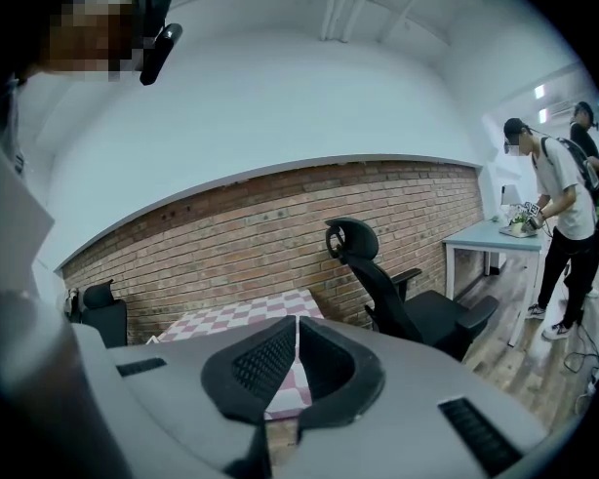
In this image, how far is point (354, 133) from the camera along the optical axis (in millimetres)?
735

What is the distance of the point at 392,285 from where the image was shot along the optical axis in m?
0.342

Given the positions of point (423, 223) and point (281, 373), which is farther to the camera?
point (423, 223)

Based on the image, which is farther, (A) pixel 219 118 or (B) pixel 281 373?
(A) pixel 219 118

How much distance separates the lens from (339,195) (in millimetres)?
858

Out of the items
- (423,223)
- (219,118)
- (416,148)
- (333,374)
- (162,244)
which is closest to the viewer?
(333,374)

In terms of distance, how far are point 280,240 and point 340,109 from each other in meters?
0.885

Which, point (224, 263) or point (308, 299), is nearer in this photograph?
point (308, 299)

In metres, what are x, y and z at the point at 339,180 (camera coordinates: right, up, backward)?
(0.242, 0.358, -0.856)

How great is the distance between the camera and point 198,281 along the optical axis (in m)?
0.758

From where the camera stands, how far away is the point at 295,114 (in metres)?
0.689

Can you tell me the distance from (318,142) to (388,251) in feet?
2.627

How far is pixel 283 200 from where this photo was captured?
0.816 metres

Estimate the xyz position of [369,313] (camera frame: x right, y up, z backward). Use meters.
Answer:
(0.343, -0.362, -0.642)

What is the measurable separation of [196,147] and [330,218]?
33.52 inches

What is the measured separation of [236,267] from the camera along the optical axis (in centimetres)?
78.8

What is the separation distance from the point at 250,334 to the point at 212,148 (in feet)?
2.907

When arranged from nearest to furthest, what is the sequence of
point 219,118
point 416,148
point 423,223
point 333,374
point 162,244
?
point 333,374, point 219,118, point 162,244, point 416,148, point 423,223

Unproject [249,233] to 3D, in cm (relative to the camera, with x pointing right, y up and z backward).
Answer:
(-27.9, 3.3, -79.5)

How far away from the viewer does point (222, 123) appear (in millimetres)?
640

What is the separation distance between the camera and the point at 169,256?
0.731 meters

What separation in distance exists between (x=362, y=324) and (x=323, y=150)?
1117 mm
